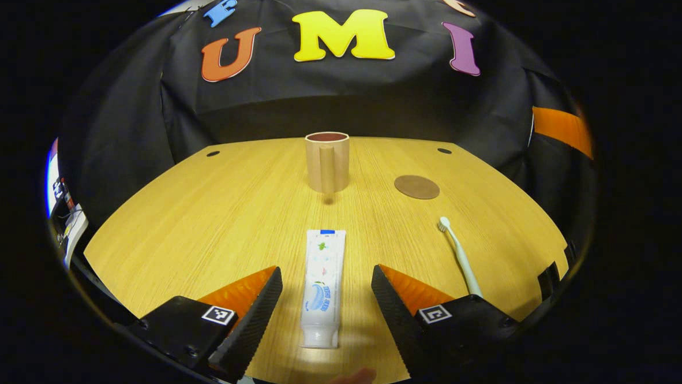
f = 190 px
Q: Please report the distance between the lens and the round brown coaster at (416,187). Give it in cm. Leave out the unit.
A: 33.8
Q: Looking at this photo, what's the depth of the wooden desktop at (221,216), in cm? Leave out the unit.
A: 25.2
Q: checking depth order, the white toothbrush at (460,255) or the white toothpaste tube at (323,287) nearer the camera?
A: white toothpaste tube
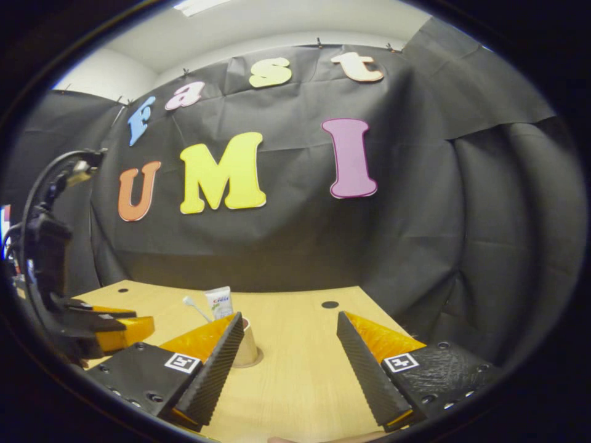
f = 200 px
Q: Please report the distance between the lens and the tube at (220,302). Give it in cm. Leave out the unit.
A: 30.1
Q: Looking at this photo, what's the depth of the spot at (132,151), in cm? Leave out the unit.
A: 75.5
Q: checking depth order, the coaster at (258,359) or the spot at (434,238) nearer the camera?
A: coaster at (258,359)
